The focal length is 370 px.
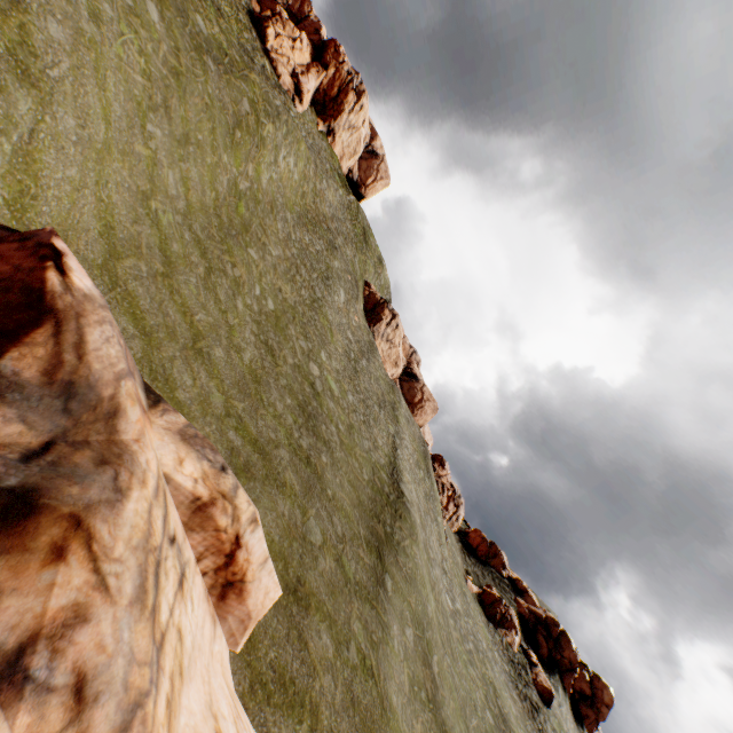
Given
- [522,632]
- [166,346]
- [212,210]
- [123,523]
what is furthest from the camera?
[522,632]

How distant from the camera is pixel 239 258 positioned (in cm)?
2239

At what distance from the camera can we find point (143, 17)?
15.4m

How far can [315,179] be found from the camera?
4925cm

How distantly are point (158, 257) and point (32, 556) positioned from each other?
42.4ft

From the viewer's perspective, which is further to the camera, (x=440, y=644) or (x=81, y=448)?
(x=440, y=644)

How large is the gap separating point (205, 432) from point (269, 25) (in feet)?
204

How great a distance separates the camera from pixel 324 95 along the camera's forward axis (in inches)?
2413

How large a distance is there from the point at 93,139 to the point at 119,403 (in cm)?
935

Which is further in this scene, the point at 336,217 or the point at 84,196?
the point at 336,217

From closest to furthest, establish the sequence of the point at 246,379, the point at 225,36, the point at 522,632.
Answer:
1. the point at 246,379
2. the point at 225,36
3. the point at 522,632

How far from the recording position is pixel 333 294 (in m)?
39.3

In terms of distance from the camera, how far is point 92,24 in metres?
11.5

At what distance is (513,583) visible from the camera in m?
57.4

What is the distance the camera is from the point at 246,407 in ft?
55.1

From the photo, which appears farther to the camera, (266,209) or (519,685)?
(519,685)

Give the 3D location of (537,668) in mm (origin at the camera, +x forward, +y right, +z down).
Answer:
(43125, 20147, 35511)

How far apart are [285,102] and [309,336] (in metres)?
42.2

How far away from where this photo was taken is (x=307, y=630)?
1234 centimetres

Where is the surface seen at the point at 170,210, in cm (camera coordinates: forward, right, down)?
(1620, -868, -691)

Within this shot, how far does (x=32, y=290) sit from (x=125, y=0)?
1594cm

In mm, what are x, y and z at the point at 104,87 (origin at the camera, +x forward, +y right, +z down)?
(11898, -8496, -9054)

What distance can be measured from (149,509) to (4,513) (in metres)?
2.10
